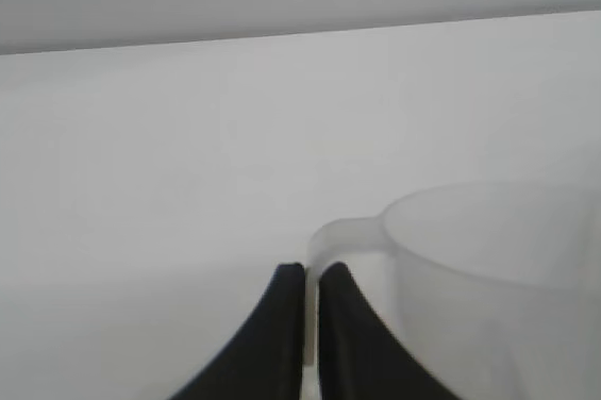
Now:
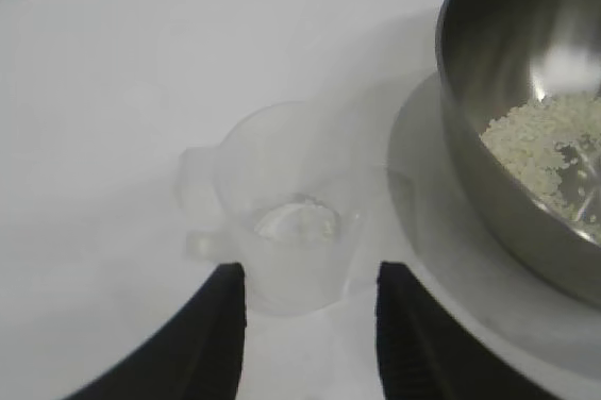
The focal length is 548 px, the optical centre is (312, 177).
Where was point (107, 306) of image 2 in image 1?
out of view
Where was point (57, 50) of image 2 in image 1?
[218, 116]
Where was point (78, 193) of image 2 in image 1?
[198, 296]
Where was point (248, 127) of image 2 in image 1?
[438, 249]
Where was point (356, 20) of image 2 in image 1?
[598, 132]
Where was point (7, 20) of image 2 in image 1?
[174, 78]
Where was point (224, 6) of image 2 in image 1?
[419, 93]
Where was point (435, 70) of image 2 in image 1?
out of view
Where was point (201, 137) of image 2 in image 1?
[371, 251]
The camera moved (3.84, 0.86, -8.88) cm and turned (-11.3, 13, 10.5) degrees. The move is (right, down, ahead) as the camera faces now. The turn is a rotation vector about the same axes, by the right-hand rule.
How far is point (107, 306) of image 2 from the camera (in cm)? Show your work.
In image 1: out of view, so can't triangulate
Estimated depth ~ 26.0 cm
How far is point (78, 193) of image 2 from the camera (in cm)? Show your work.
In image 1: (198, 296)
Lens distortion: small
With the camera's turn undone = (198, 296) rotated by (11.3, -13, -10.5) degrees = (80, 222)
Disparity in y = 222 - 193 = 29 px
Pixels from centre = 222 - 177 = 45 px
Depth = (focal length * move down - pixels from centre * move ahead) / disparity = (548 * 0.86 - 45 * (-8.88)) / 29 = (471.28 - (-399.6)) / 29 = 870.88 / 29 = 30.0 cm
